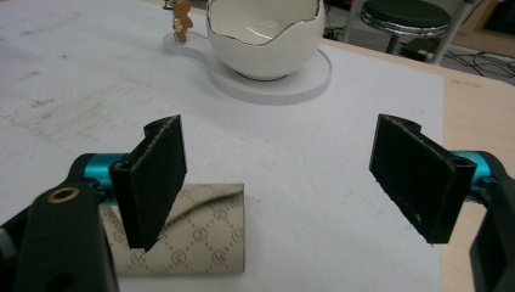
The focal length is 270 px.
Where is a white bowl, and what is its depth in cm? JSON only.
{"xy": [265, 33], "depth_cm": 35.5}
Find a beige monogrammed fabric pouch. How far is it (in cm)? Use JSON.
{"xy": [199, 247], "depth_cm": 16.1}
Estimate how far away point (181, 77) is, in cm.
34.3
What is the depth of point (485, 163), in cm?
7.9
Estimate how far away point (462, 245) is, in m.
0.20
